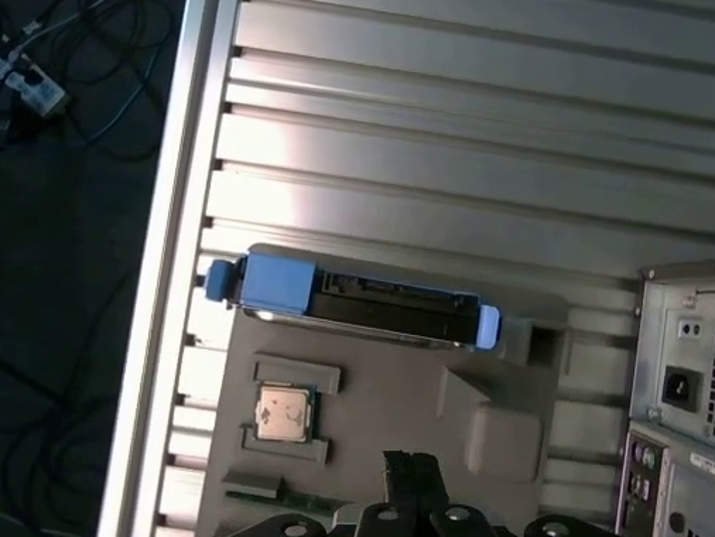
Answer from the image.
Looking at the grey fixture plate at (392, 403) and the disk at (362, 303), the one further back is the grey fixture plate.
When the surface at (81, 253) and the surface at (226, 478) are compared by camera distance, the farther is the surface at (81, 253).
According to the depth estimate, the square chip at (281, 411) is 35.3 centimeters from the camera.
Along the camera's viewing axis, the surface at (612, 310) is 37.3 centimeters out.
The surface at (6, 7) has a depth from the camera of 124.2 centimeters.
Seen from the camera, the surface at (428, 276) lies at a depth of 37.4 centimeters.
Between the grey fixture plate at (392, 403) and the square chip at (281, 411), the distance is 7.1 centimeters.
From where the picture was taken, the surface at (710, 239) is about 37.5 centimeters away.
